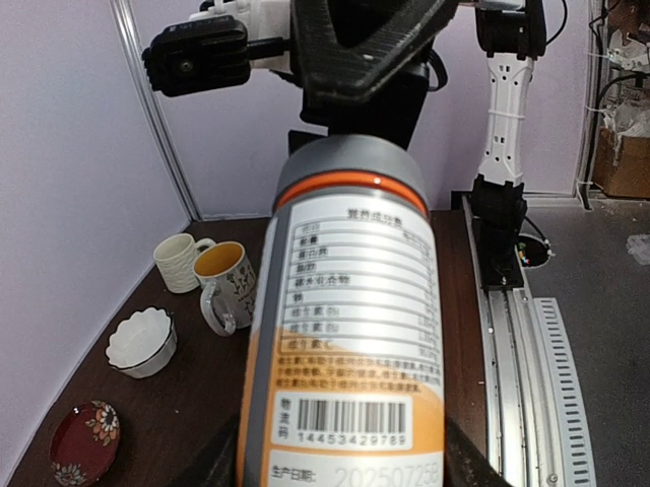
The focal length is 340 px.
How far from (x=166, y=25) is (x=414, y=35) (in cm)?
84.0

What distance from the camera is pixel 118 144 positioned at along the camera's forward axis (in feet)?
2.20

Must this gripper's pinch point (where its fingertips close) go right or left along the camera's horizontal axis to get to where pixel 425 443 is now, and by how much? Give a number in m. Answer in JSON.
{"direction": "right", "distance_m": 0.018}

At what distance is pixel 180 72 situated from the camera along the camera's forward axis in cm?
14.5

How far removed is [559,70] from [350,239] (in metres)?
0.72

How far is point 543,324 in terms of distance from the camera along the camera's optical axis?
42.7cm

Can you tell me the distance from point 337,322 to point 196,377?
48.5cm

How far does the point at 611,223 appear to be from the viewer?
559 millimetres

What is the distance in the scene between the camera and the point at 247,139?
77.9 centimetres

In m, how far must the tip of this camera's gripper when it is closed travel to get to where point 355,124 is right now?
0.15

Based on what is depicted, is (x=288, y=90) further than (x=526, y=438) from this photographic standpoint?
Yes

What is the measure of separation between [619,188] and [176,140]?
3.694ft

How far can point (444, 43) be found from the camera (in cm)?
55.2

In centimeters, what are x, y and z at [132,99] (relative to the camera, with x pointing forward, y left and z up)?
(69.9, 50.5, 38.7)

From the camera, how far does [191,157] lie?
84.2 centimetres

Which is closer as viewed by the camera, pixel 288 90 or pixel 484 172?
pixel 484 172

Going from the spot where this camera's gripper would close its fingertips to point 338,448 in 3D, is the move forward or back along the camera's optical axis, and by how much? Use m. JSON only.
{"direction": "back", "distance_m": 0.036}

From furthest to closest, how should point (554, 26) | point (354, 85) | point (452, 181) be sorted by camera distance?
point (452, 181) → point (554, 26) → point (354, 85)

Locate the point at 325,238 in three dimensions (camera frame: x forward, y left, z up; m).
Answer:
(0.080, 0.002, 0.004)

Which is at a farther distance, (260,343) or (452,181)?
(452,181)

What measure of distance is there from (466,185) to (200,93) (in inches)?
26.15

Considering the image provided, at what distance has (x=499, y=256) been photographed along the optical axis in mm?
537

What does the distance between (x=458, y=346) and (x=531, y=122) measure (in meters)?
0.49

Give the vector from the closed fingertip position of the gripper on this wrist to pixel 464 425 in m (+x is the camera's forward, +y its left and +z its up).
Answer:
(0.254, -0.152, -0.147)

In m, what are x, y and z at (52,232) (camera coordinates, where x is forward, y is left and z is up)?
(0.511, 0.547, 0.042)

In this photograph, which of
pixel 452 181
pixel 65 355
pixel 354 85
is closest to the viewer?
pixel 354 85

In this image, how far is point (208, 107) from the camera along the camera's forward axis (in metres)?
0.74
